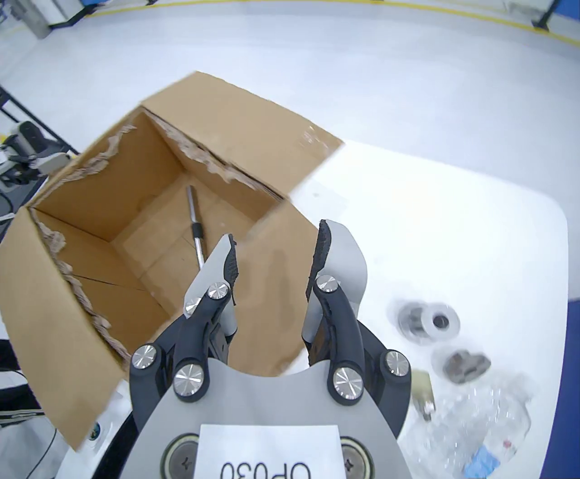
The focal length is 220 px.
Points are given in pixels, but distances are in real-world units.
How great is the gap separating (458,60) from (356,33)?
2.591 feet

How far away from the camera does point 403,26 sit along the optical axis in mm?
1594

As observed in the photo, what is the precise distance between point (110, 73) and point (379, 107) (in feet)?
7.967

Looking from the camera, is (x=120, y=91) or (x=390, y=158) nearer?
(x=390, y=158)

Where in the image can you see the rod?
(195, 220)

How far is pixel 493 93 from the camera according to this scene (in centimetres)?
123.0

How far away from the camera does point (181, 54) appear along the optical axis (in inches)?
72.92

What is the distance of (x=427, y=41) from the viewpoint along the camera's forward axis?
148.5 centimetres

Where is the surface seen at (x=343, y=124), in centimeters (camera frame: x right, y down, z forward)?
(39.2, -66.9, 128.6)

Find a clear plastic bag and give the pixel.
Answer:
[475, 422]

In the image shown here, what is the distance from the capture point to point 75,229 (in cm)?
37.5

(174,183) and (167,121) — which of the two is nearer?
(167,121)

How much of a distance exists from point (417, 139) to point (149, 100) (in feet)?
4.380

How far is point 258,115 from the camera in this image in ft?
0.962

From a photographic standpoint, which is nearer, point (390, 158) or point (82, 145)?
point (390, 158)

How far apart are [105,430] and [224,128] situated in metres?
0.894

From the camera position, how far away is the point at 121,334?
245mm

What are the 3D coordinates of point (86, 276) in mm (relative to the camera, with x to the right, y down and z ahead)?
(-263, 57, 293)

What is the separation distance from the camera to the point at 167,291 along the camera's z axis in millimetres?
386
